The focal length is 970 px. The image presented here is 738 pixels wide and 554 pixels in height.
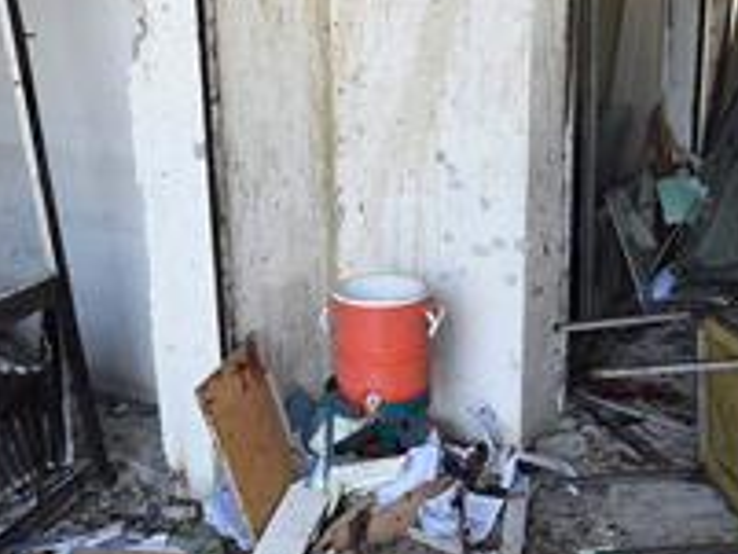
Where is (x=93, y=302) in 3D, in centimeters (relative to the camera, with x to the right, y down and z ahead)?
(-102, 9, 354)

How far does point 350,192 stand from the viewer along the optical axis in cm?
302

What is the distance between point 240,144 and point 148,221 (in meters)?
0.33

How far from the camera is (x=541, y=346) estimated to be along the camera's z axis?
3046mm

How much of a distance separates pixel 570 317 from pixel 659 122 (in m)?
1.28

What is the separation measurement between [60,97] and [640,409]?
2272 millimetres

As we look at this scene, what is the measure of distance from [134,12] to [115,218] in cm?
107

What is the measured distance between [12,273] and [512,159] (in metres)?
2.07

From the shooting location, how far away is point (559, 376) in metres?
3.21

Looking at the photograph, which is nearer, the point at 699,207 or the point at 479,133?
the point at 479,133

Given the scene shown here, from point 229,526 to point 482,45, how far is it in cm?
150

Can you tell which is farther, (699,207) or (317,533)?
(699,207)

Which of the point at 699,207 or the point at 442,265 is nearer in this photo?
the point at 442,265

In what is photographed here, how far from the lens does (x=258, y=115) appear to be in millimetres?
2672

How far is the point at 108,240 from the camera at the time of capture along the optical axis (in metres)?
3.42

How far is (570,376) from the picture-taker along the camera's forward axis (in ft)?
11.3

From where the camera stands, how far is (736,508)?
2646 mm

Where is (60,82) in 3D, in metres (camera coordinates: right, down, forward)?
(-1.09, -0.69, 3.32)

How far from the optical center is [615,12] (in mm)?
3888

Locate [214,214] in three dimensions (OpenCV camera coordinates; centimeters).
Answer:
(-42, -17, 257)

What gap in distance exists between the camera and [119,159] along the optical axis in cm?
329
